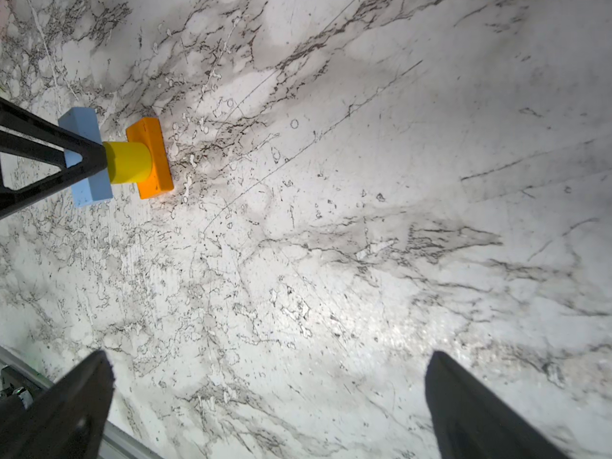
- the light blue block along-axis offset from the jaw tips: 13.1 cm.
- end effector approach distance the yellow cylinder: 16.4 cm.
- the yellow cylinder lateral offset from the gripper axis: 10.3 cm left.
